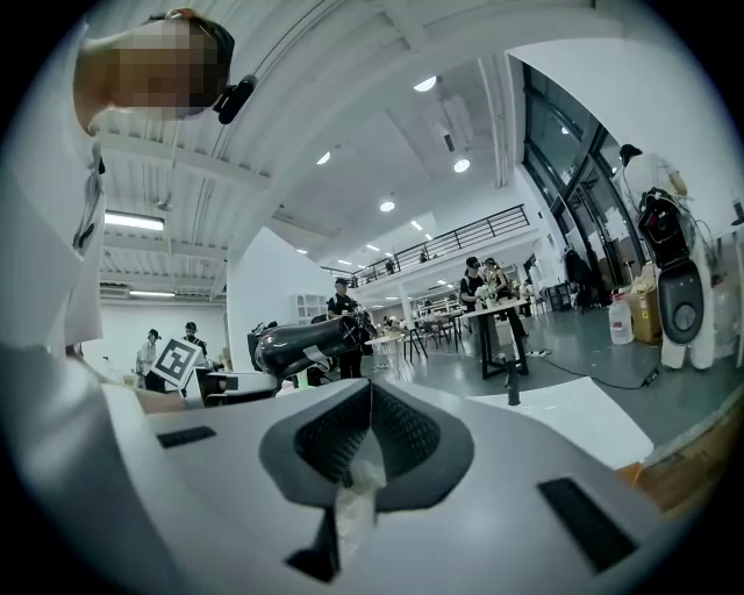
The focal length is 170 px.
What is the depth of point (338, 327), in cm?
21.4
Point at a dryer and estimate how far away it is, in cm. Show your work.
Location: (305, 343)
Opposite edges: (304, 324), (319, 363)
Span in pixels = √((319 - 304)² + (363 - 324)²) = 42 px
True span ≈ 5.7 cm
Distance = focal length × true span / span in pixels = 170 × 5.7 / 42 = 23.1 cm
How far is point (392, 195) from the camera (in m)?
6.537
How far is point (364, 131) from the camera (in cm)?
386.9
